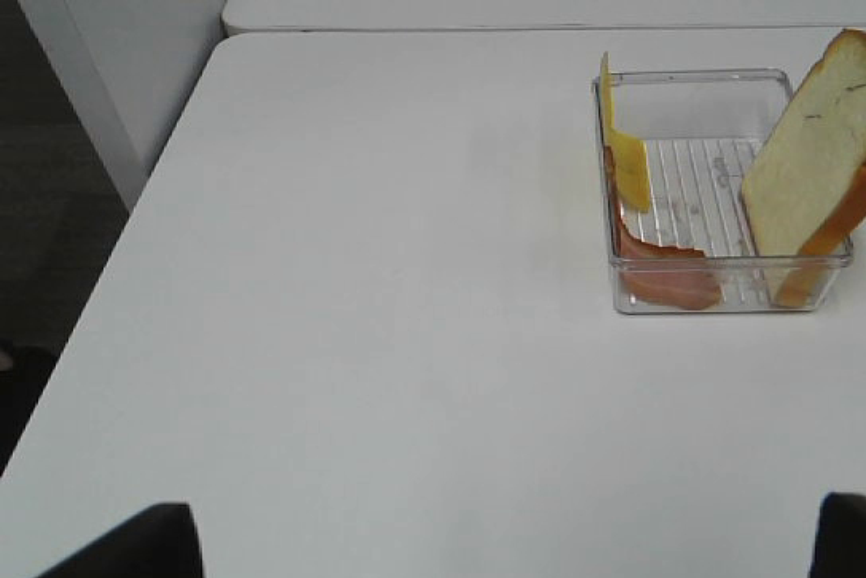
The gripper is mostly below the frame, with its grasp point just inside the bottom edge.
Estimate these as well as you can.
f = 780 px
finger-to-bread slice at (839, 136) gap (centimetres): 37.9
